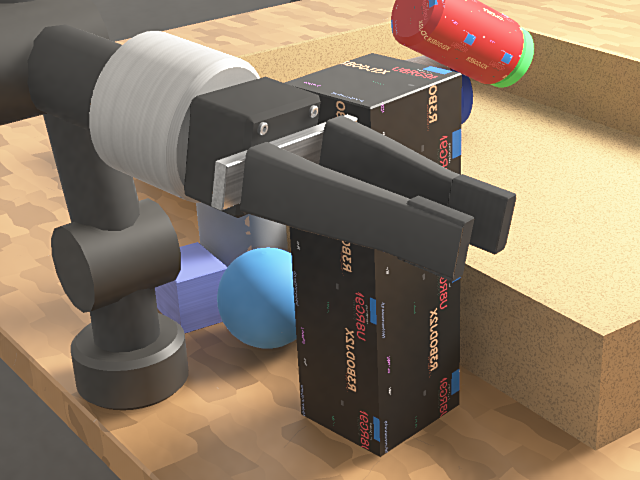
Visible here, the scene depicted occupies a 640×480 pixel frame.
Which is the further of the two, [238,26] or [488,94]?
[238,26]

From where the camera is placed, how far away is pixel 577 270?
84.5cm

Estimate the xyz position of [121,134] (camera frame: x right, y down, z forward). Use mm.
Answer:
(-82, -44, 476)

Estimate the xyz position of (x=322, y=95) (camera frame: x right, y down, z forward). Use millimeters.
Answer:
(1, -74, 586)

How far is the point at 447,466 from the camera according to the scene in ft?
2.113

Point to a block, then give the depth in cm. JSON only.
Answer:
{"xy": [193, 290], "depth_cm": 78.3}

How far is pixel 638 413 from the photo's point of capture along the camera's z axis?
2.176 feet

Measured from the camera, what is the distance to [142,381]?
0.700 metres

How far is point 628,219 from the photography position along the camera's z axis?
0.920 meters

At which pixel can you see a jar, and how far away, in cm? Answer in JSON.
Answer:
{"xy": [465, 38], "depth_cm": 100.4}

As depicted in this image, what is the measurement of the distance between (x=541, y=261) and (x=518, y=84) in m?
0.389

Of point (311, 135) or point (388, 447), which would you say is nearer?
point (311, 135)

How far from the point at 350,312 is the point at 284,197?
0.668 feet

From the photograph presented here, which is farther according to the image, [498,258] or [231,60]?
[498,258]

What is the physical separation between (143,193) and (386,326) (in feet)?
1.486

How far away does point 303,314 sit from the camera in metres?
0.660

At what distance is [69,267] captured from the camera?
686mm

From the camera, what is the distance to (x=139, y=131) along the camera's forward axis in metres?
0.470

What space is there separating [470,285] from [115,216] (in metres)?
0.219
